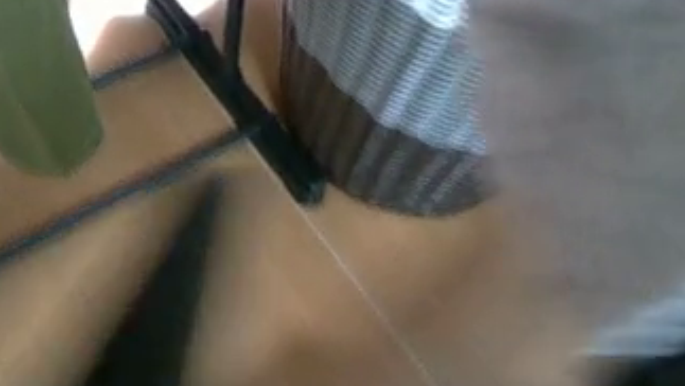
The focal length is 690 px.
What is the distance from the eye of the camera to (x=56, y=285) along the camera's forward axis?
756 millimetres

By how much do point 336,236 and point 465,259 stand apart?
0.163 meters

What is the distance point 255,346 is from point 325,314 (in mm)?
88

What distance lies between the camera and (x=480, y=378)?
0.782 metres

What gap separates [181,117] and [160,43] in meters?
0.113

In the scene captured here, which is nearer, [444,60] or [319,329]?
[444,60]

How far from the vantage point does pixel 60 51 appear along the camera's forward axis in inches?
16.50

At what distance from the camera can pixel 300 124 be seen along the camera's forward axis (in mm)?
842

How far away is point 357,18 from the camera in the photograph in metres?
0.618

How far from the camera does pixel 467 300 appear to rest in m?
0.827

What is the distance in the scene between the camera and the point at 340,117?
2.480 feet

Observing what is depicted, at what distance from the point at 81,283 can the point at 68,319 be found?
4.2 cm

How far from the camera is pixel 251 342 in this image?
76.1 cm

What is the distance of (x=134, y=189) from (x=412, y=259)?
34.3cm

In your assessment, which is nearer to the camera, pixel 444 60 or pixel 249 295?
pixel 444 60

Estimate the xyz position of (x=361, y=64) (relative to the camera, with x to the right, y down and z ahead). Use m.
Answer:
(0.018, -0.122, 0.663)

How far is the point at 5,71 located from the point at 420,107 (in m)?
0.379

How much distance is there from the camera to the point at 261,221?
833mm

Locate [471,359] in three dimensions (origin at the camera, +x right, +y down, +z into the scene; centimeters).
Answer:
(14.8, 19.1, 79.1)

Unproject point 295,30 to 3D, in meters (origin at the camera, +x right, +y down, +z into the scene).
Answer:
(-0.050, -0.173, 0.744)

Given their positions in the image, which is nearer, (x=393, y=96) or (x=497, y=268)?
(x=393, y=96)
